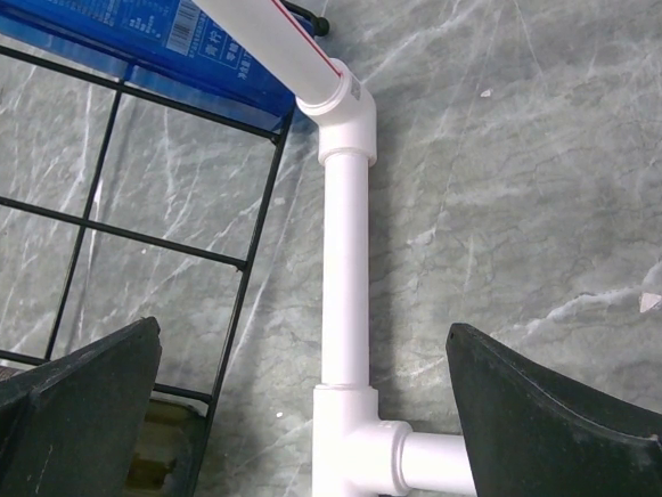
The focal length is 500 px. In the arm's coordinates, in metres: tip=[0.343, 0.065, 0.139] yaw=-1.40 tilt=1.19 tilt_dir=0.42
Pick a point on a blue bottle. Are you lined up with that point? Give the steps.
Blue bottle: at (152, 42)
Where the gripper would land if lowered vertically: (440, 361)
Offset right in the picture ≈ -0.116 m
Offset up in the picture ≈ 0.168 m
Picture right, in the arm's axes = (cos(yaw), sin(yaw)) = (cos(-1.40), sin(-1.40)) = (0.170, -0.985)
Picture up, in the arm's axes = (-sin(yaw), cos(yaw)) = (0.985, 0.170)
Move = offset right · picture right + offset up · picture up = -0.116 · (0.170, -0.985) + 0.168 · (0.985, 0.170) = (0.146, 0.143) m
New position = tip + move = (0.343, 0.065) + (0.146, 0.143) = (0.489, 0.208) m
Distance to move = √(0.146² + 0.143²) = 0.204 m
Lined up (within 0.02 m)? 0.204 ≥ 0.02, so no
